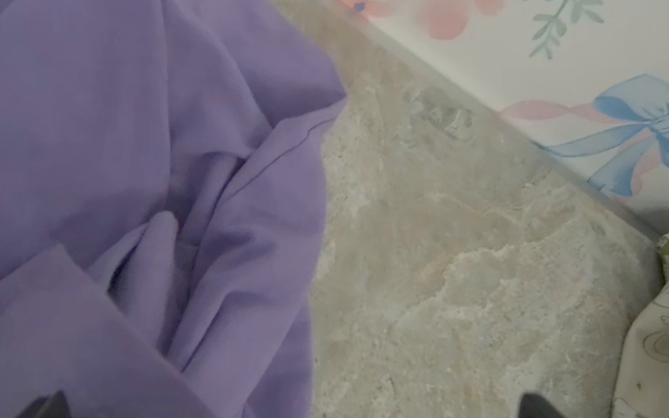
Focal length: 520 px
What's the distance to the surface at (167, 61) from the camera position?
19.5 centimeters
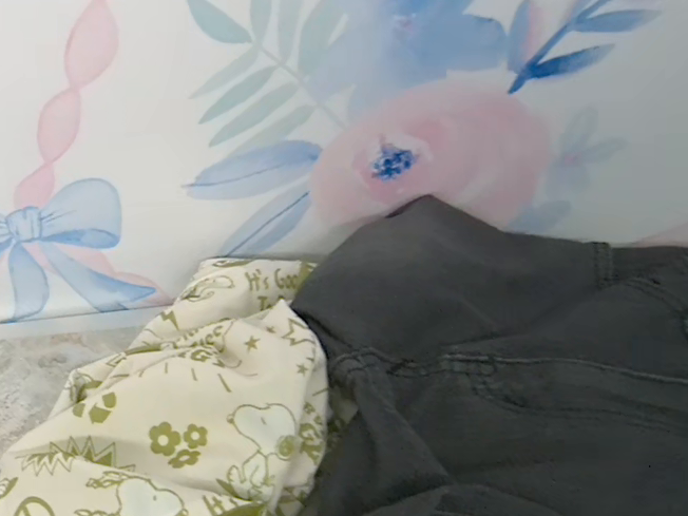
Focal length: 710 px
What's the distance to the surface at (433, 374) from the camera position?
42.9 centimeters
